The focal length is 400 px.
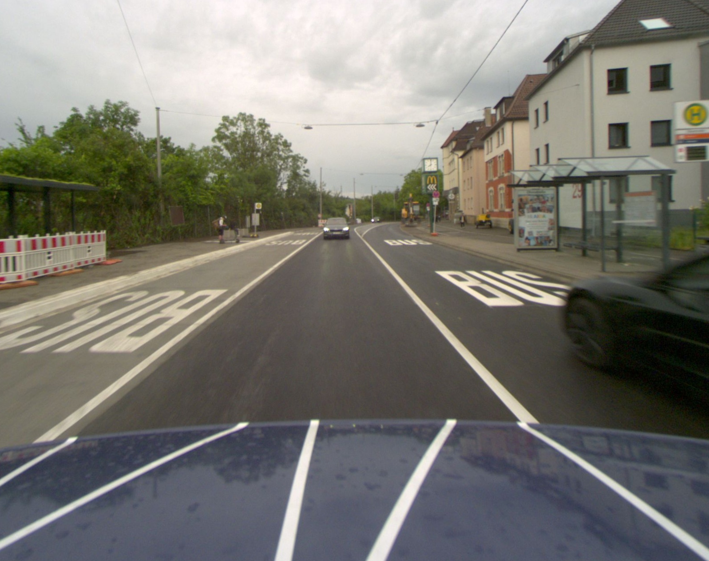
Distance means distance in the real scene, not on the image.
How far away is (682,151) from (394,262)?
317 inches

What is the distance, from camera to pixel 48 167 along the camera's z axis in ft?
46.5

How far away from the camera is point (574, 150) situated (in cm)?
2336

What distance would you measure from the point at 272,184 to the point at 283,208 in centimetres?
602

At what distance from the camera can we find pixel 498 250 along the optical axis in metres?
16.4

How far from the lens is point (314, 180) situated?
67445 millimetres

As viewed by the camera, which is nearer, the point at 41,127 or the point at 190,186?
the point at 41,127

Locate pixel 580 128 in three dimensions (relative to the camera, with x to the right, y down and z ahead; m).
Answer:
(12.10, -8.30, 22.25)

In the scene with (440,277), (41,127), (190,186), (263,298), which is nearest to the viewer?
(263,298)

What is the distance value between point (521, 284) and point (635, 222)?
3.46 m

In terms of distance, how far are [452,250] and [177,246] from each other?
548 inches

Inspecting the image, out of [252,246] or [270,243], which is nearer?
[252,246]

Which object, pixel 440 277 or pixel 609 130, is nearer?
pixel 440 277

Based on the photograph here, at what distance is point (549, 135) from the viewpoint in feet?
88.5

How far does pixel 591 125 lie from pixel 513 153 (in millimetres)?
15079

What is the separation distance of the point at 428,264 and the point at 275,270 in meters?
4.89

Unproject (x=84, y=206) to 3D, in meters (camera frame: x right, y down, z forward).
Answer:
(-12.87, -3.42, 17.65)

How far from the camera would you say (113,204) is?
1887cm

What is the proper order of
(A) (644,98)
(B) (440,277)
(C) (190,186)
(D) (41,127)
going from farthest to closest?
(C) (190,186) > (A) (644,98) > (D) (41,127) > (B) (440,277)

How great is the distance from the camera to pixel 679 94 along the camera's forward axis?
20.7 m

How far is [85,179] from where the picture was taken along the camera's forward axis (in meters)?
16.3

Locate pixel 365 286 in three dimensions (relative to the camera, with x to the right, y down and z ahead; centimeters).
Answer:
(18, 11, 958)

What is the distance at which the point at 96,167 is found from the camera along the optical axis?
17678mm
